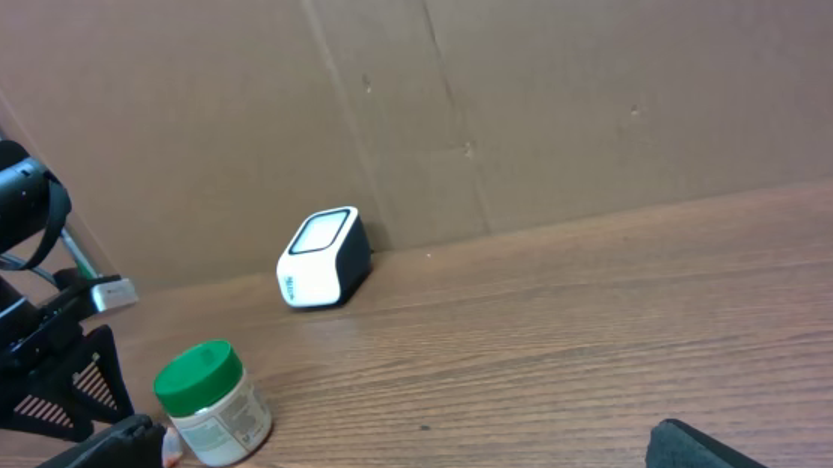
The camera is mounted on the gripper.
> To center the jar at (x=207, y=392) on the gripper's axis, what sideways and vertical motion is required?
Left: 16.1 cm and down: 17.0 cm
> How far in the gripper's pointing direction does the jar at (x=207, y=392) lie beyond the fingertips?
22.1 cm
